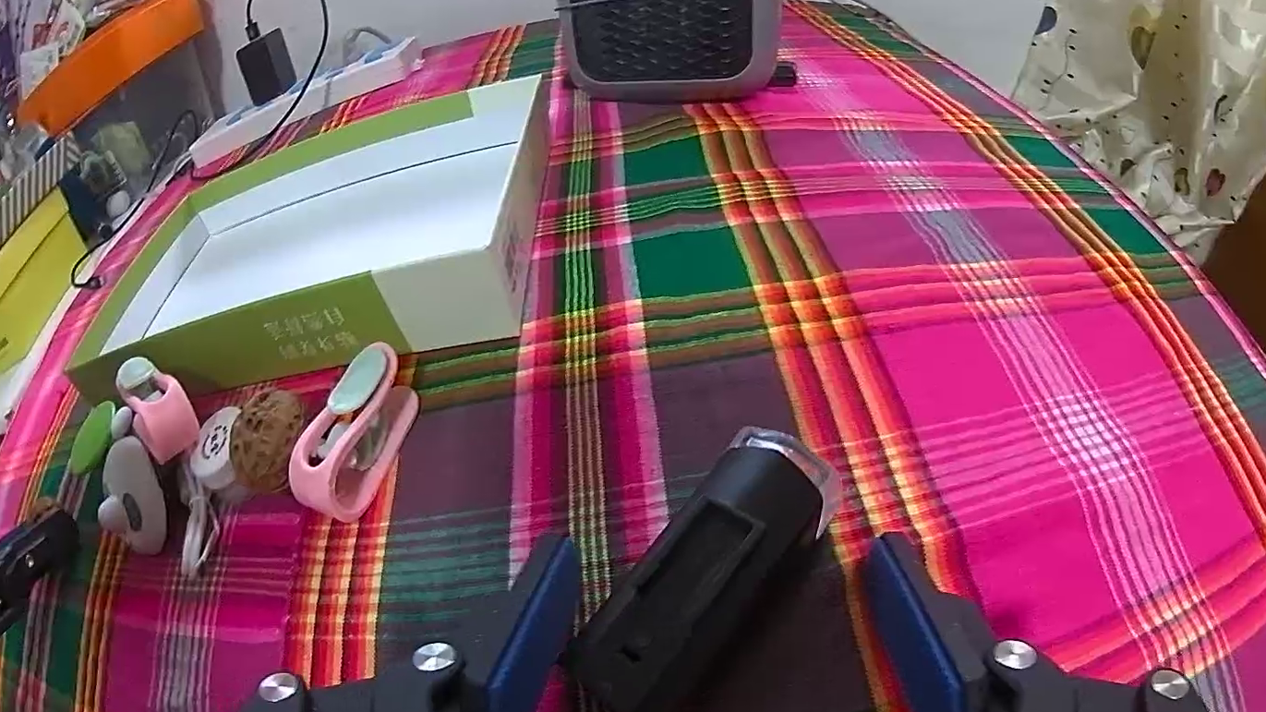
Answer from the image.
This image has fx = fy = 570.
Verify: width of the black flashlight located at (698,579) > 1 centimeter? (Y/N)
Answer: Y
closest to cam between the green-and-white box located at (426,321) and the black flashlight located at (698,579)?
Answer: black flashlight
